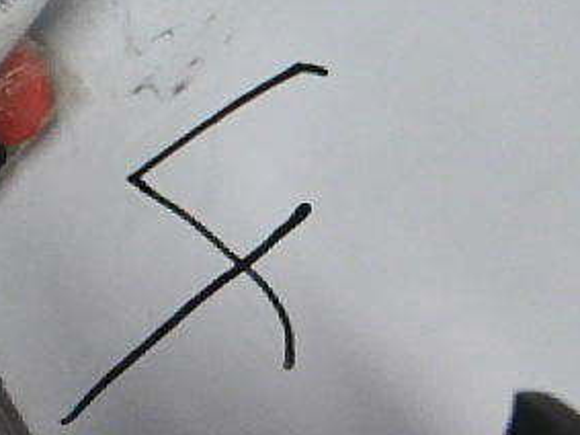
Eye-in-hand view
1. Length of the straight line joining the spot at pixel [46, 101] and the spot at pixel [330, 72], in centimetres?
8.4 cm.
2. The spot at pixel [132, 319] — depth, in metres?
0.275 m.
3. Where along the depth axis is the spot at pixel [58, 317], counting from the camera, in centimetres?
28.5 cm.
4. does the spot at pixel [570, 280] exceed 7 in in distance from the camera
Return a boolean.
True
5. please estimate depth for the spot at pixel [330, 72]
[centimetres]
25.3 cm.
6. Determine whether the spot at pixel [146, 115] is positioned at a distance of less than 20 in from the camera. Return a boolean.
True
